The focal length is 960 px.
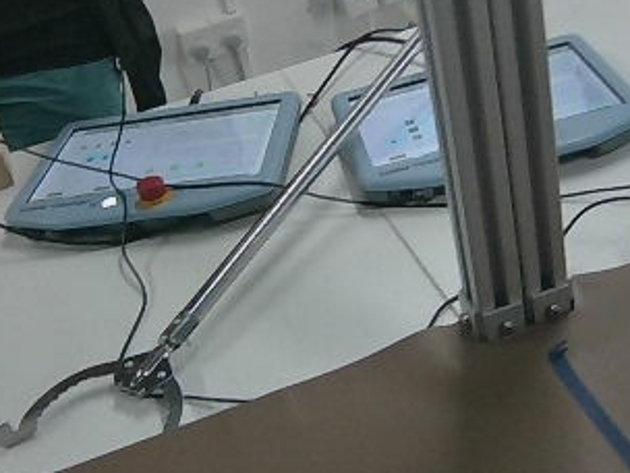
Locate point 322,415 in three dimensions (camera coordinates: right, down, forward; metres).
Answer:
(0.005, 0.108, 0.584)

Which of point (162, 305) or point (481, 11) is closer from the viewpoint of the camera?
point (481, 11)

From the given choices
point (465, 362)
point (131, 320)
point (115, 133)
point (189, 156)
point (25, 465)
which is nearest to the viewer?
point (465, 362)

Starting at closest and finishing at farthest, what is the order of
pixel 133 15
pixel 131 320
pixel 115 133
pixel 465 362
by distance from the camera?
pixel 465 362, pixel 131 320, pixel 115 133, pixel 133 15

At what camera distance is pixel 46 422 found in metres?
0.80

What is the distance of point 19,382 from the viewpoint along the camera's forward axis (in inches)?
33.34

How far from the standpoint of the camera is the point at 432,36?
0.49 meters

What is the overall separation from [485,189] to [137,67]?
1.04 meters

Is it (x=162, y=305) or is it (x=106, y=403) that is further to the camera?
(x=162, y=305)

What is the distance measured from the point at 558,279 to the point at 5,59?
102.4 centimetres

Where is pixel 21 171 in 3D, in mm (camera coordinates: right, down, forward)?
(-347, -78, 1156)

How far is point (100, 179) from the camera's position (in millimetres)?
1049

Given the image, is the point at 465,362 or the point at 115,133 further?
the point at 115,133

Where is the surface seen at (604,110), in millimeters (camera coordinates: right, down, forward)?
(289, -126, 953)

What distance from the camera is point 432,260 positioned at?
86.3cm

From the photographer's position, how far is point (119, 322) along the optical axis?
35.02 inches

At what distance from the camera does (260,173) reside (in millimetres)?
990

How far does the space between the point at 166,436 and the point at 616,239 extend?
1.452 feet

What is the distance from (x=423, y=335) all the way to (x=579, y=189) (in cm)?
35.4

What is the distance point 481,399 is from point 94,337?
43.1 centimetres

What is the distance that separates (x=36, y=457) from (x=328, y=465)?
1.036 feet

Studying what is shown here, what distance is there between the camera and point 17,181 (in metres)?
1.15

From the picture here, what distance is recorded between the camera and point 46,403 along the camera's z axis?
31.46 inches
